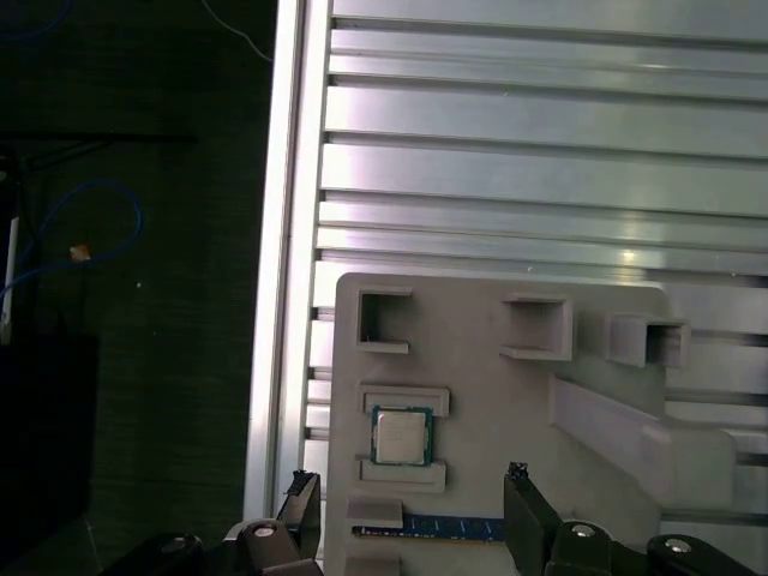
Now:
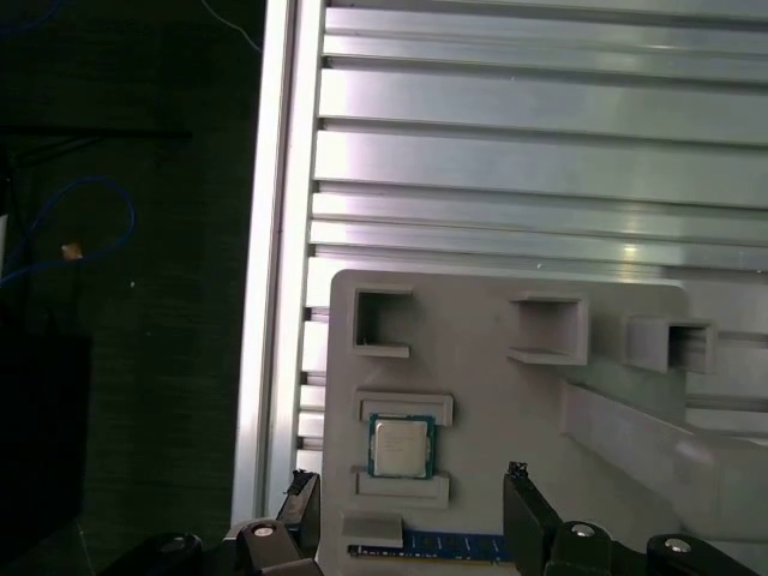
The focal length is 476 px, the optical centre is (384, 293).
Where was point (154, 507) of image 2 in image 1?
[160, 503]
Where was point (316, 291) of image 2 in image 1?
[322, 292]
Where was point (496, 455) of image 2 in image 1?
[491, 445]
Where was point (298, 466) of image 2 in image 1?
[305, 456]
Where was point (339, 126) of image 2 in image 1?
[344, 139]
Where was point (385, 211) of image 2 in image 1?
[388, 219]
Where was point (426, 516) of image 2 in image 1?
[424, 501]
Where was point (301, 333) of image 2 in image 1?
[309, 331]
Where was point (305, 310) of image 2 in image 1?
[312, 310]
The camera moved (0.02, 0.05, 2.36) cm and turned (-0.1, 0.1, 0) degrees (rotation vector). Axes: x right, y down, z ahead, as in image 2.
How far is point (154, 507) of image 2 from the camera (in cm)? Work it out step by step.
Same point in image 1: (160, 503)
Lens distortion: small
Corrected for the turn = (160, 503) rotated by (0.1, -0.1, 0) degrees = (159, 502)
Shift in x = 159 − 154 = 5 px, too small to triangulate
Depth by eye ≈ 113.4 cm
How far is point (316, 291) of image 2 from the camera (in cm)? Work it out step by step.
Same point in image 1: (322, 292)
Lens distortion: small
Corrected for the turn = (322, 292) rotated by (0.1, -0.1, 0) degrees = (321, 291)
Shift in x = 321 − 316 = 5 px, too small to triangulate
Depth by eye ≈ 29.8 cm
